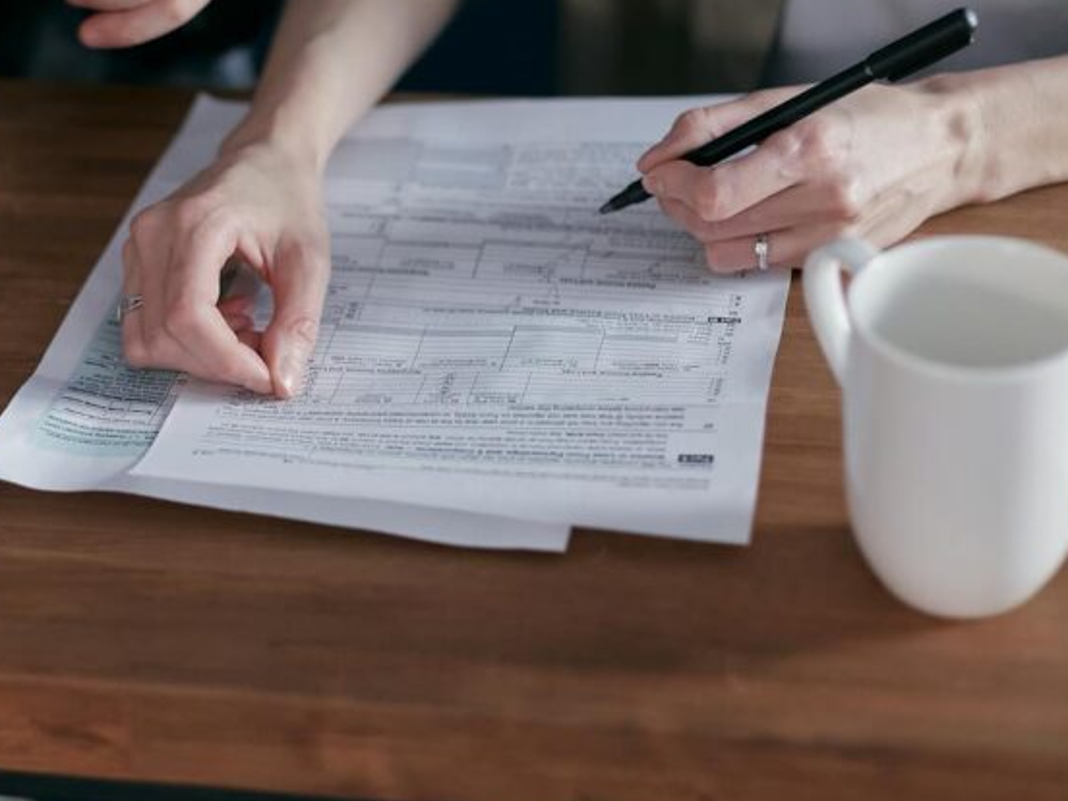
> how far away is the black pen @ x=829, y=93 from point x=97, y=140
12.4 in
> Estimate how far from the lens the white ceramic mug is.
32.6 in
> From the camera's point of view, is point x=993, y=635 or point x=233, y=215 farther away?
point x=233, y=215
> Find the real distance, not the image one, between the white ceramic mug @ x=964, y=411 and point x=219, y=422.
10.3 in
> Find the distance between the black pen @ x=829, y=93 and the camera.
39.9 in
